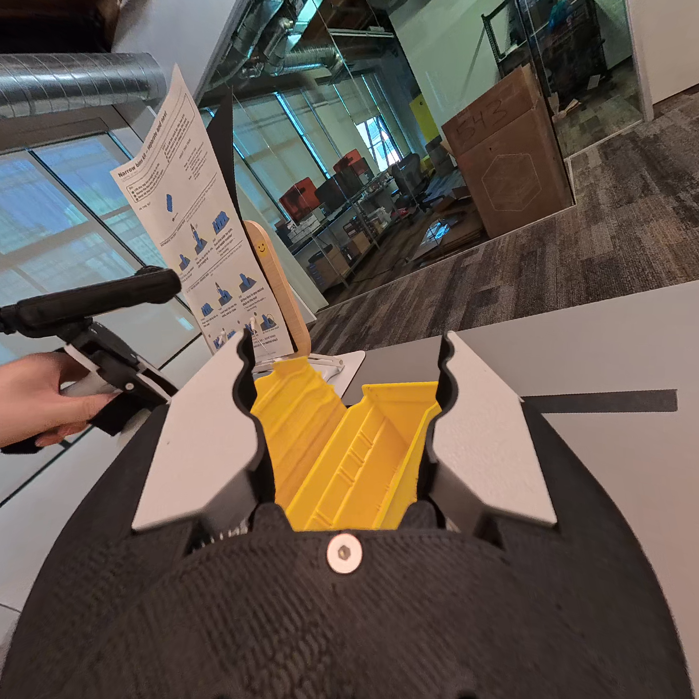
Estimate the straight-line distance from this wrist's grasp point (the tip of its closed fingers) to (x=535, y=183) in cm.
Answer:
264.4

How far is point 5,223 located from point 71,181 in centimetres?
66.8

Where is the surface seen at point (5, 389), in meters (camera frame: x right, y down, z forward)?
(-0.267, 0.031, 0.228)

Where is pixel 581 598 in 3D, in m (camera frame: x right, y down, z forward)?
(0.038, 0.041, 0.048)

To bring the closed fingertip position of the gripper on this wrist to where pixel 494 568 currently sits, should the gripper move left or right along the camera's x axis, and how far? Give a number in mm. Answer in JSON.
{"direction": "right", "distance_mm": 26}

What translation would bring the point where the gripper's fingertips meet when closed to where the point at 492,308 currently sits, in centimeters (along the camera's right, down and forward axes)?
(85.3, -23.1, 159.8)

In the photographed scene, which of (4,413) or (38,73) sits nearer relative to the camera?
(4,413)

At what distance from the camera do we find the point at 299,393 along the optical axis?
0.387m

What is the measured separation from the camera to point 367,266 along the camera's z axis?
4446 mm

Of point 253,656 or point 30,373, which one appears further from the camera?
point 30,373

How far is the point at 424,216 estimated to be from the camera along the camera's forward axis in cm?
471.9

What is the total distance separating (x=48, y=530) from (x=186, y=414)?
3290 mm

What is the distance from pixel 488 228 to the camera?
2.430 m

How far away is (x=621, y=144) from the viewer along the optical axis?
244.1 centimetres

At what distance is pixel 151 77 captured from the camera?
2.582 meters

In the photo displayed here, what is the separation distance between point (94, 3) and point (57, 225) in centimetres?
189.1

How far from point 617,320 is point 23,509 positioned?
3.400 meters

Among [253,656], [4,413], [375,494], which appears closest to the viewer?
[253,656]

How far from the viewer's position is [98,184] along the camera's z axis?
2.831m

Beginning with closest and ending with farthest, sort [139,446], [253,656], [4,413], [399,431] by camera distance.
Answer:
[253,656] → [139,446] → [4,413] → [399,431]

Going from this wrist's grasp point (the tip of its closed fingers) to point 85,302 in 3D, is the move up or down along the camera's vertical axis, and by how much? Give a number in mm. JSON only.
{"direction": "up", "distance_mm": 25}

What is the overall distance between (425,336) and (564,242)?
1.025 meters

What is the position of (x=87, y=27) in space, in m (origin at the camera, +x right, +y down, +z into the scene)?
(-2.329, -2.866, 2.607)

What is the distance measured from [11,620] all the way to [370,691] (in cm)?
332.1

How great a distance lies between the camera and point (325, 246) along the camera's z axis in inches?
167.07

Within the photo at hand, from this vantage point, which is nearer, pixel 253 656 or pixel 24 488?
pixel 253 656

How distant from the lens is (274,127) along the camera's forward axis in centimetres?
459.4
